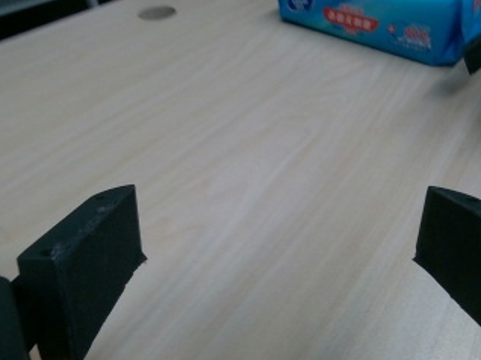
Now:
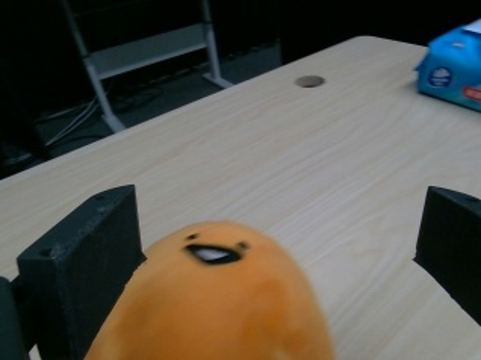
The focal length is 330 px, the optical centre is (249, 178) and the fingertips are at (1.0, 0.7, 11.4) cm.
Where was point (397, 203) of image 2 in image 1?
[233, 158]
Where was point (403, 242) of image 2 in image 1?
[231, 213]
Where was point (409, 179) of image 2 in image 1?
[254, 124]
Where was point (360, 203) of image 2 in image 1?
[187, 163]
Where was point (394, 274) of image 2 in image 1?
[212, 259]
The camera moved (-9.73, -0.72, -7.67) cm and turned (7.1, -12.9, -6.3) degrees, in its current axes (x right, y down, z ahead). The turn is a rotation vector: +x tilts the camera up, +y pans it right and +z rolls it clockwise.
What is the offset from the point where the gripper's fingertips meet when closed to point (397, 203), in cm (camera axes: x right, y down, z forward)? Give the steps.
Match in image 1: (233, 158)
Lens distortion: small
Without the rotation = (233, 158) rotated by (-7.1, 12.9, 6.3) degrees = (308, 202)
Parallax in x = 308 - 397 = -89 px
Pixels from centre = 308 - 249 = 59 px
Depth = (focal length * move right - pixels from centre * move ahead) / parallax = (330 * (-9.73) - 59 * (-7.67)) / (-89) = (-3210.9 - (-452.53)) / (-89) = -2758.37 / (-89) = 31.0 cm
Right of the camera = (x - centre x) * depth / focal length = (397 - 249) * 31.0 / 330 = 13.9 cm
Down from the camera = (y - centre y) * depth / focal length = (203 - 178) * 31.0 / 330 = 2.3 cm
From the fingertips = (right, down, depth) - fingertips = (13.9, 2.3, 31.0) - (1.0, 0.7, 11.4) = (12.9, 1.6, 19.6) cm
Between the fingers? no
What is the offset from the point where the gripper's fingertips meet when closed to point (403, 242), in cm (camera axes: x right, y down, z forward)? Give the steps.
Match in image 1: (231, 213)
Lens distortion: small
Without the rotation = (231, 213) rotated by (-7.1, 12.9, 6.3) degrees = (300, 258)
Parallax in x = 300 - 403 = -103 px
Pixels from centre = 300 - 249 = 51 px
Depth = (focal length * move right - pixels from centre * move ahead) / parallax = (330 * (-9.73) - 51 * (-7.67)) / (-103) = (-3210.9 - (-391.17)) / (-103) = -2819.73 / (-103) = 27.4 cm
Right of the camera = (x - centre x) * depth / focal length = (403 - 249) * 27.4 / 330 = 12.8 cm
Down from the camera = (y - centre y) * depth / focal length = (242 - 178) * 27.4 / 330 = 5.3 cm
From the fingertips = (right, down, depth) - fingertips = (12.8, 5.3, 27.4) - (1.0, 0.7, 11.4) = (11.8, 4.6, 16.0) cm
Between the fingers? no
